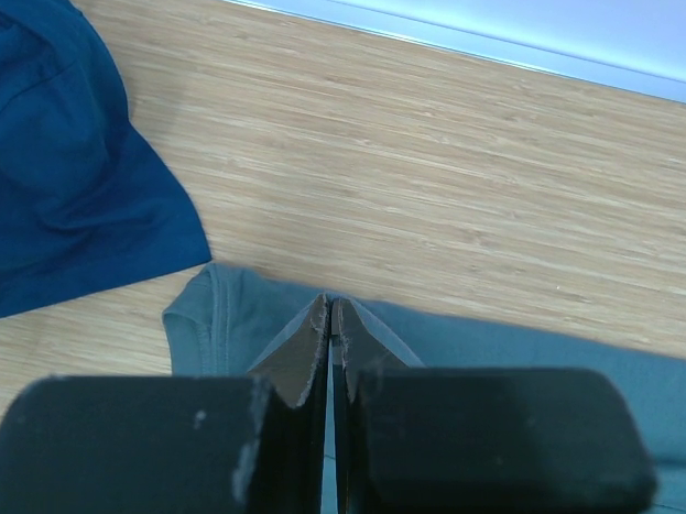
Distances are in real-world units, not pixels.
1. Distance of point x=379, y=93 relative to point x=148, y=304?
24.3 centimetres.
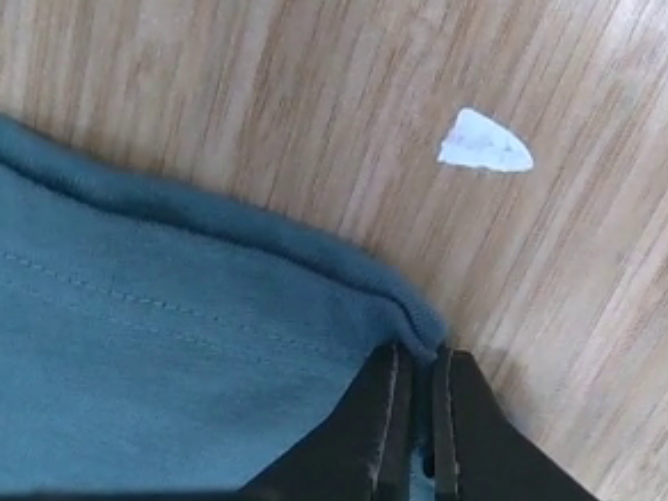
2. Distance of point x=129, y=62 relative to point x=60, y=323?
4.7 centimetres.
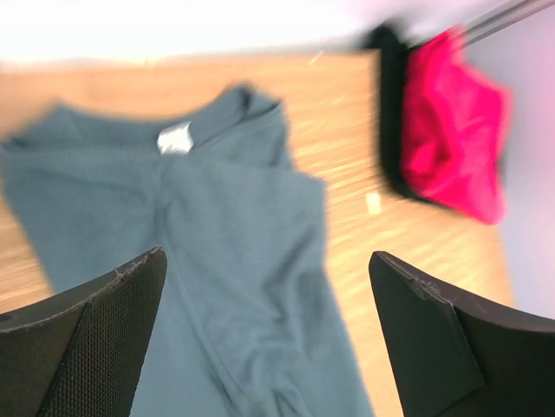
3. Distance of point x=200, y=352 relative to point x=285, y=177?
18.5 centimetres.
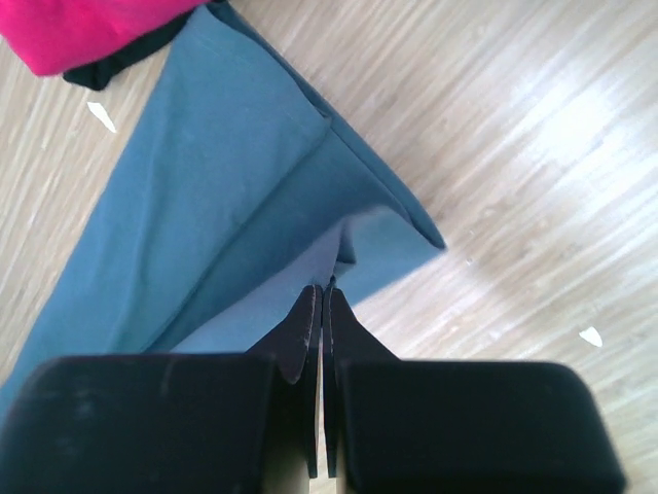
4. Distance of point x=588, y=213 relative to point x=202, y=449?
25.8 centimetres.
